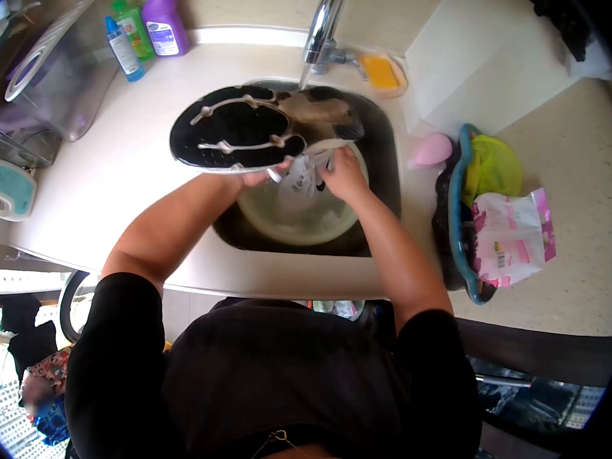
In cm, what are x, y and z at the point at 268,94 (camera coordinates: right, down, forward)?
(-4.3, -16.2, 24.7)

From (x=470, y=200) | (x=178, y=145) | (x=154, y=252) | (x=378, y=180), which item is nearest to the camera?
(x=178, y=145)

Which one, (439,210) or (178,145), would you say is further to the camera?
(439,210)

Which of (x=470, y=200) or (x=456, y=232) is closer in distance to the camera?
(x=456, y=232)

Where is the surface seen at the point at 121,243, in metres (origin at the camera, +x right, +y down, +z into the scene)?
(-0.224, 0.019, 0.223)

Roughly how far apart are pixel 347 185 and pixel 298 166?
6.69 inches

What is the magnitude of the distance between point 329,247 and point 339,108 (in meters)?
0.368

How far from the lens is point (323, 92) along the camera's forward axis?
0.304 meters

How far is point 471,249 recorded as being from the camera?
38.8 cm

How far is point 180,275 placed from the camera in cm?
35.6

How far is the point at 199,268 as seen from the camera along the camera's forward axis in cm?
36.6

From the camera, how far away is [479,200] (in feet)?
1.268

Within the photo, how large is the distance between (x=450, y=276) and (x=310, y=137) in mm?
401

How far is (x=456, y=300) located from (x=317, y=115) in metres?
0.590

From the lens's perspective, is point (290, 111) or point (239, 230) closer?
point (290, 111)

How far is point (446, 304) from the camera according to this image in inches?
10.86

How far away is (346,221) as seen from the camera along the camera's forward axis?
559 mm

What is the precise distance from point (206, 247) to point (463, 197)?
0.536m

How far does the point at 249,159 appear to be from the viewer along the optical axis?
0.740 ft

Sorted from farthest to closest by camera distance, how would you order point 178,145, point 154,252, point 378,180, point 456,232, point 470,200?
point 378,180 → point 470,200 → point 456,232 → point 154,252 → point 178,145

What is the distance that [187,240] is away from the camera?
0.282 metres

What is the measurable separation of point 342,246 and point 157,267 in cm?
45.4

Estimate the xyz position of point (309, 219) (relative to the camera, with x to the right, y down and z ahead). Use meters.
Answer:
(0.007, -0.024, 0.552)
